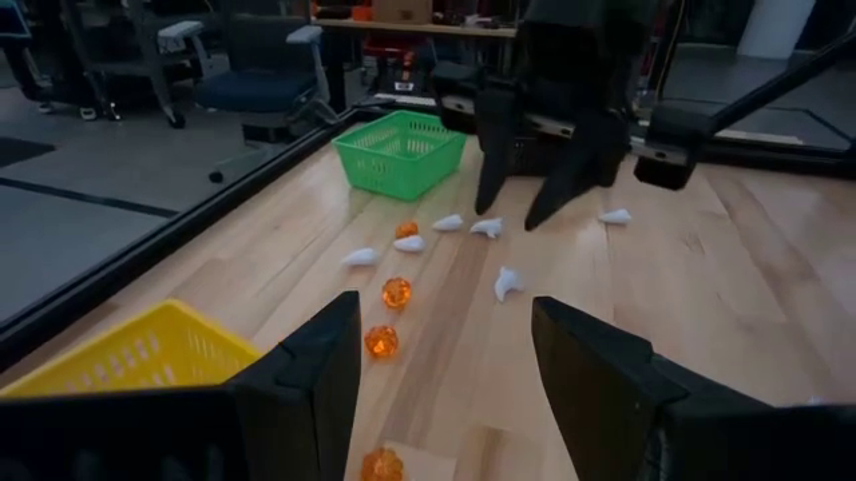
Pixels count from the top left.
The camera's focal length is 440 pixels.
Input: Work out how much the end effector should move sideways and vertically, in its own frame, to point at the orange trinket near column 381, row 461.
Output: Left 1.4 in / down 5.0 in
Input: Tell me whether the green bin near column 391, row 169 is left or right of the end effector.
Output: Left
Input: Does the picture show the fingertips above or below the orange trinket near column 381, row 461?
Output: Above
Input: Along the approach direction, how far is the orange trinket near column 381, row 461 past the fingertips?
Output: 2.9 in
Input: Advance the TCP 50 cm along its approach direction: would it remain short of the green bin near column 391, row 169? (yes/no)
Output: No
